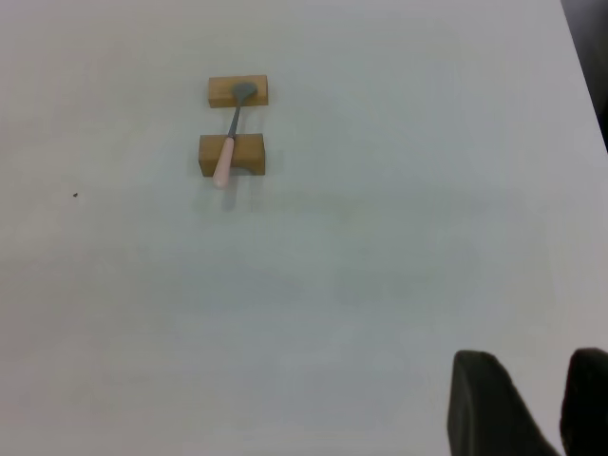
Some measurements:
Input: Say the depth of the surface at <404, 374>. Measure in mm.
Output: About 469mm.
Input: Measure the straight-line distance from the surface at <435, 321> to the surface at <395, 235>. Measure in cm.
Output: Roughly 8.8cm in a straight line.
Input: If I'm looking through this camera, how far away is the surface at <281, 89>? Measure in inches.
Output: Looks like 24.4in.
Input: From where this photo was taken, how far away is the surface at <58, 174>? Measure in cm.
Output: It's roughly 56.8cm from the lens.
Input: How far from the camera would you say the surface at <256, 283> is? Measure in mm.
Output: The camera is 510mm from the surface at <256, 283>.
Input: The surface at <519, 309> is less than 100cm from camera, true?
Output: yes
